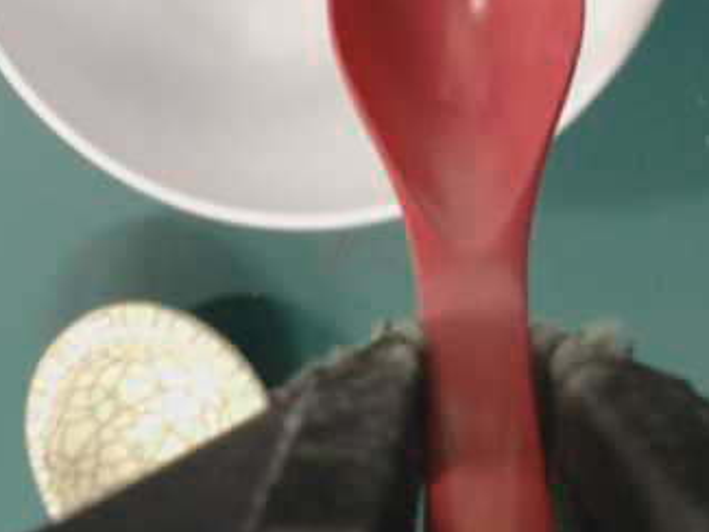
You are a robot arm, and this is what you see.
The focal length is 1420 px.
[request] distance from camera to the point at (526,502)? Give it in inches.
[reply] 5.6 inches
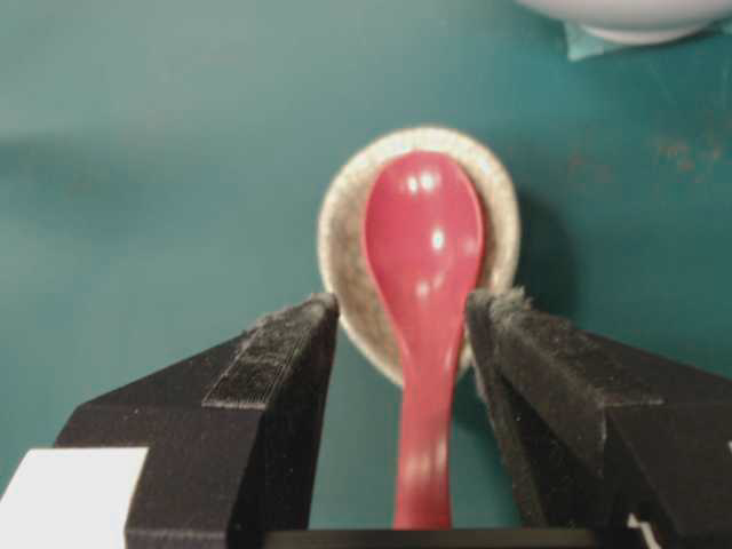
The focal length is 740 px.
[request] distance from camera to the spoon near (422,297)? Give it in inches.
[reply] 8.9 inches
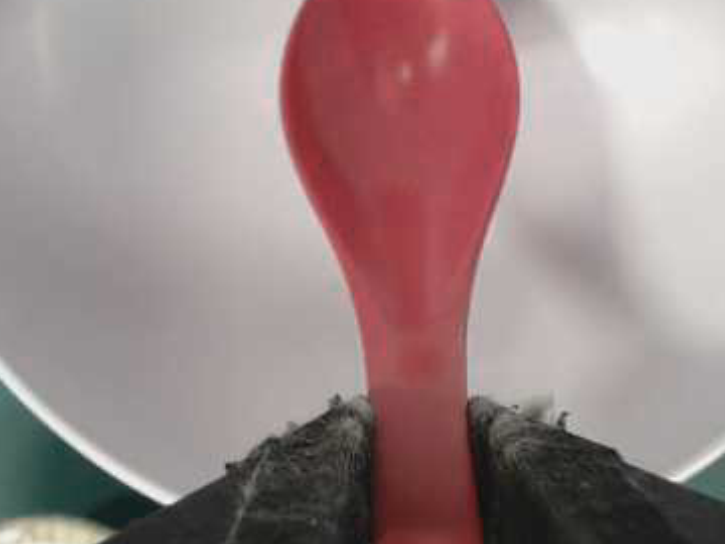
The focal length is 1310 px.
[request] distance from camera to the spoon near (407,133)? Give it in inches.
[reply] 6.5 inches
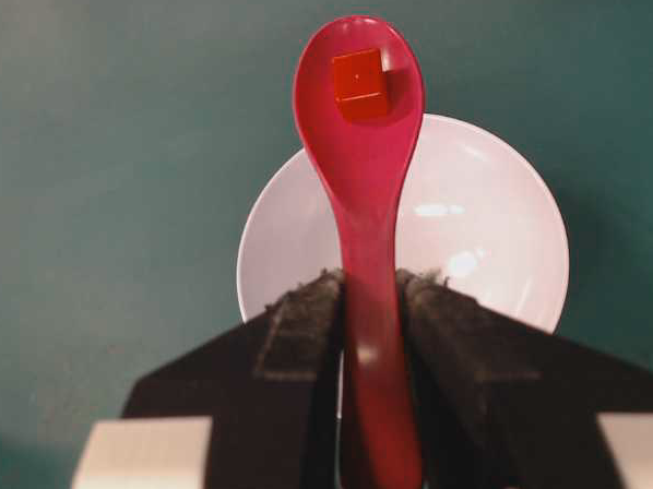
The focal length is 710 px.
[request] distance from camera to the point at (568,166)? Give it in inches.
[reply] 15.3 inches
